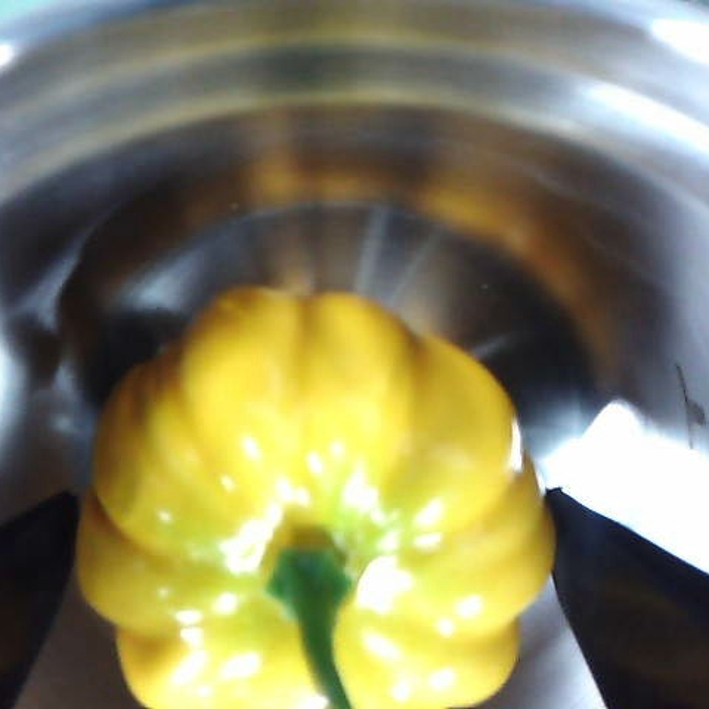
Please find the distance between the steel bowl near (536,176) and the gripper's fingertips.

Approx. 3.2 inches.

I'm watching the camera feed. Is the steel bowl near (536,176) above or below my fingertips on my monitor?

Above.

